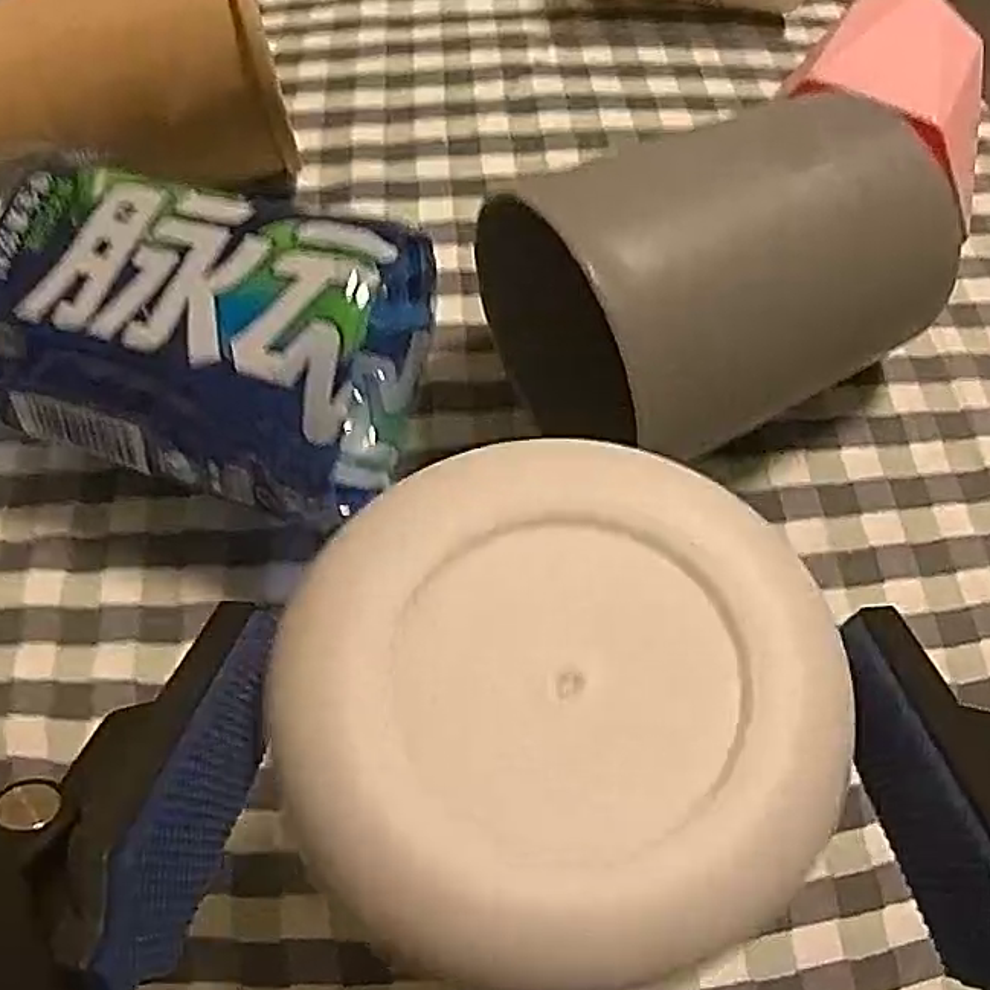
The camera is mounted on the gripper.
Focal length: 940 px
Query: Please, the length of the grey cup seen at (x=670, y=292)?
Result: roughly 11.5 cm
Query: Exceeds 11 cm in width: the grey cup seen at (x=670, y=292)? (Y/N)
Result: N
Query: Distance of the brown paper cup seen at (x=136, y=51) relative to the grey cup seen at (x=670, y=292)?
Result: roughly 14.7 cm
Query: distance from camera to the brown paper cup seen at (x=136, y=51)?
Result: roughly 20.9 cm
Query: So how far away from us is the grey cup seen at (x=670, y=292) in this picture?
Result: roughly 17.5 cm
